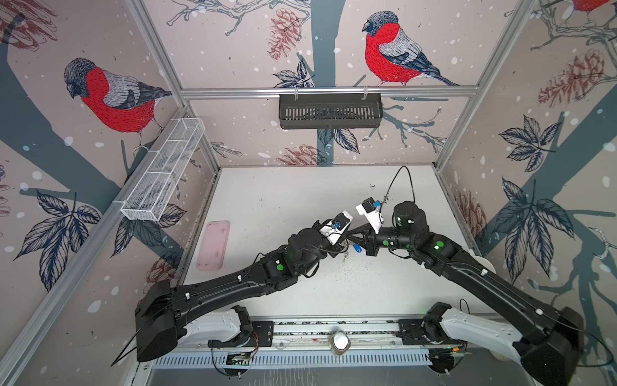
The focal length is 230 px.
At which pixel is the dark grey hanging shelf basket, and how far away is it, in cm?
(296, 111), 97.3 cm
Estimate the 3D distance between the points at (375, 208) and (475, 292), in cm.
27.4
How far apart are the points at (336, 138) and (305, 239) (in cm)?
76.1
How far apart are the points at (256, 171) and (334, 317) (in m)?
0.786
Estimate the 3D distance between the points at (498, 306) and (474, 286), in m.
0.048
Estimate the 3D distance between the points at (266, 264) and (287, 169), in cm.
79.0
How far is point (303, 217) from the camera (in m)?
1.037
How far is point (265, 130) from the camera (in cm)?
114.7
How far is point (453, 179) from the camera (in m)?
1.145
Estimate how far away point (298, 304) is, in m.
0.816
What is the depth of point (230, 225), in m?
1.026
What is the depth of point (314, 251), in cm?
51.5
